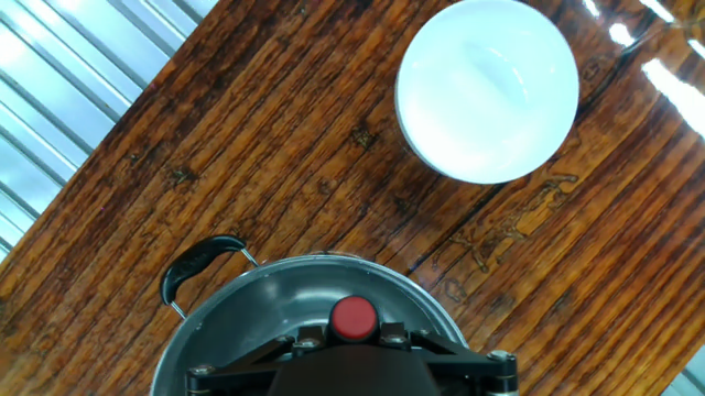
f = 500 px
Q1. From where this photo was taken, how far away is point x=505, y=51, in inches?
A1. 18.3 inches

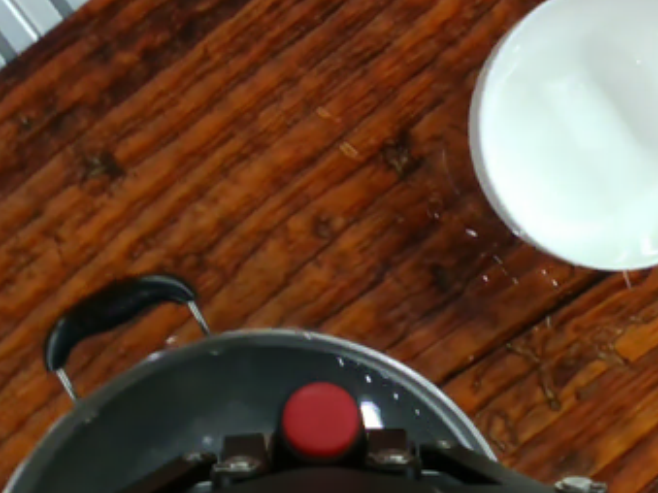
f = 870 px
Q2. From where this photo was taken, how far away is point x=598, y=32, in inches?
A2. 20.0 inches

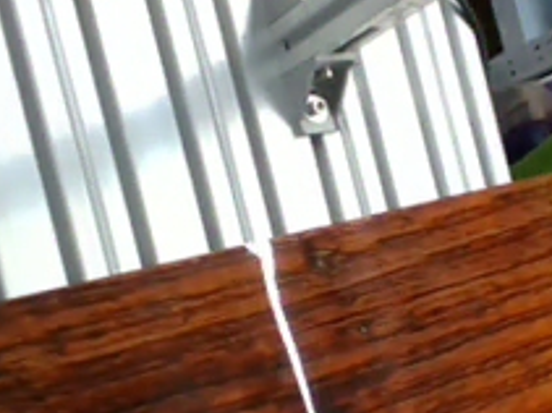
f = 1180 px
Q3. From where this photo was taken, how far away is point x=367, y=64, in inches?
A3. 28.0 inches

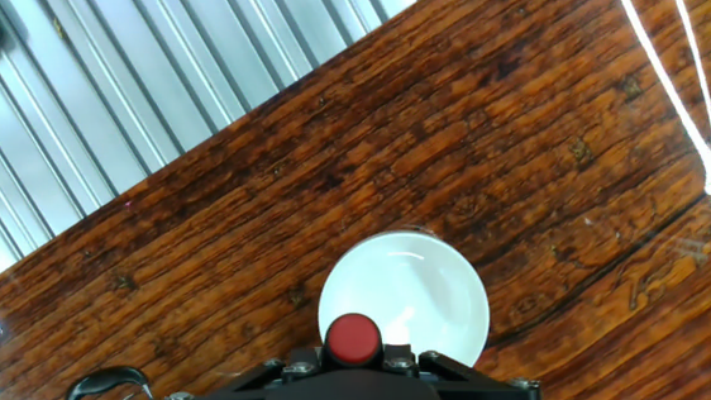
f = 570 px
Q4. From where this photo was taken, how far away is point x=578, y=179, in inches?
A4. 22.5 inches

